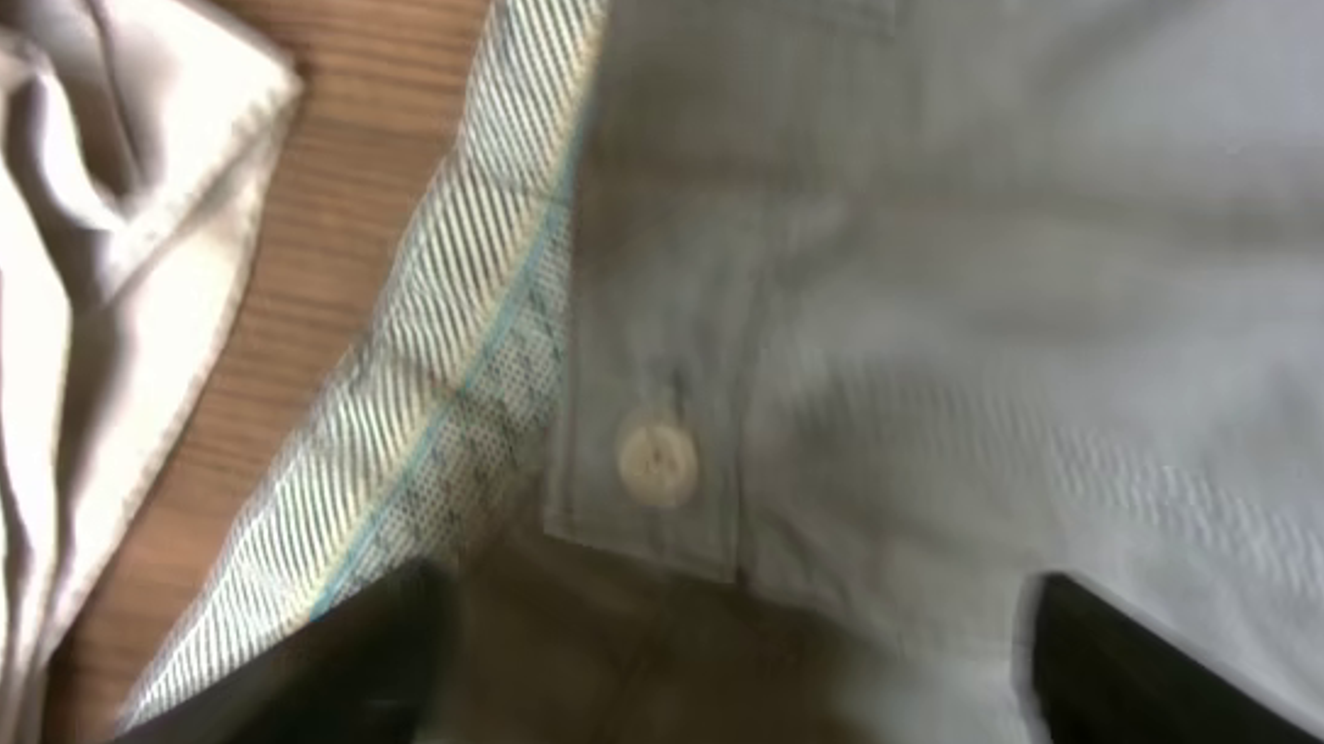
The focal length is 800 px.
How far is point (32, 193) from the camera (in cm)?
11.5
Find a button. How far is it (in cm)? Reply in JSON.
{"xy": [659, 469], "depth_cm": 15.7}
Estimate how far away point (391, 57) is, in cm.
15.0
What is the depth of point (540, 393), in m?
0.16
